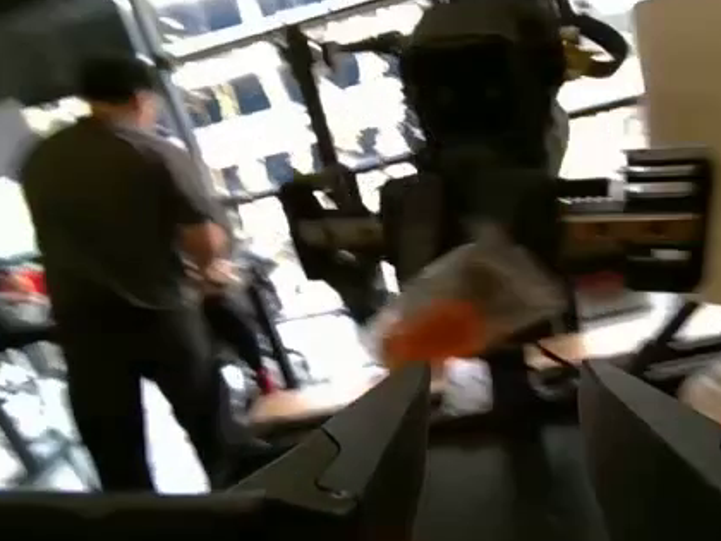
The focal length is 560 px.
pixel (169, 85) minus pixel (392, 526) depth: 3122 mm
pixel (366, 272) → pixel (608, 411) length: 191 mm
real distance pixel (599, 196) to pixel (169, 85): 3335 mm
pixel (490, 16)/pixel (366, 272) farther from lens: pixel (366, 272)
